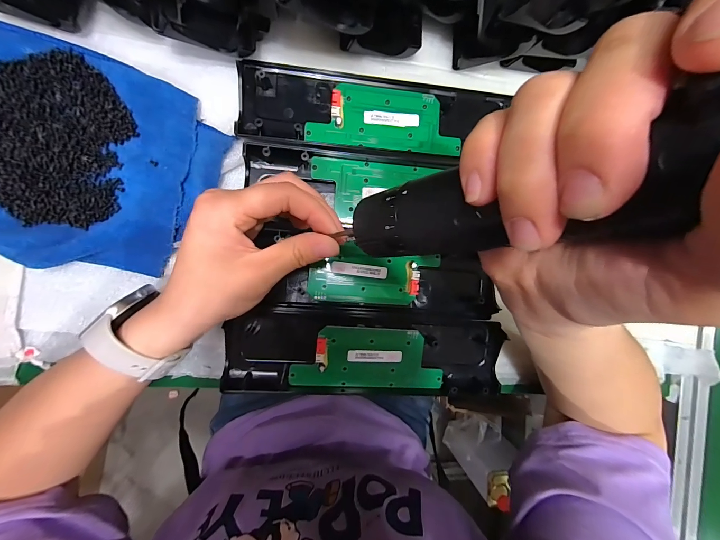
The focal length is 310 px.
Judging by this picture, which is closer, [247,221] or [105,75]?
[247,221]

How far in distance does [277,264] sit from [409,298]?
0.132 meters

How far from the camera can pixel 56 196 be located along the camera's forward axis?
0.239 m

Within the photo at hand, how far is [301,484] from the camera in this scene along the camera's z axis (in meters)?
0.272

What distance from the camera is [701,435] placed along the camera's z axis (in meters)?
0.347

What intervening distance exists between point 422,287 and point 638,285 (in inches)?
7.97

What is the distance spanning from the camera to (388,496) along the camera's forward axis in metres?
0.247

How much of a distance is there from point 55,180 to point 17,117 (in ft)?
0.168

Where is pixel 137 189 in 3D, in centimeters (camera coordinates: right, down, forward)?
(-17.7, -6.4, 24.9)

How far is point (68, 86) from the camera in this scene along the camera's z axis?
9.38 inches

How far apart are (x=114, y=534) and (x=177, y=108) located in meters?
0.335

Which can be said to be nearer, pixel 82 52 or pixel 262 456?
pixel 82 52

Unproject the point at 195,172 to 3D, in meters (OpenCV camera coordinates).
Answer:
(-0.135, -0.080, 0.256)

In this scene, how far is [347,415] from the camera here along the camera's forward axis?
0.397m

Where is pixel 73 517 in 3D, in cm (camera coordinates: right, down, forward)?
(-20.6, 17.8, 22.5)

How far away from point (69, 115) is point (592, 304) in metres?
0.352

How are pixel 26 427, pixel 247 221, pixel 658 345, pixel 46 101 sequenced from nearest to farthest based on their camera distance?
pixel 247 221
pixel 26 427
pixel 46 101
pixel 658 345

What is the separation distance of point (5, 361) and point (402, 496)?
0.329 m

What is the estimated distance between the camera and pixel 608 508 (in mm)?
201

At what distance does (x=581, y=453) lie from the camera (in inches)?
9.02

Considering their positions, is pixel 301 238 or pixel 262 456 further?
pixel 262 456

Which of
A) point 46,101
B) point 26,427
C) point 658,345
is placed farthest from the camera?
point 658,345

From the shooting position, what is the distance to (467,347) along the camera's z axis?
0.991ft
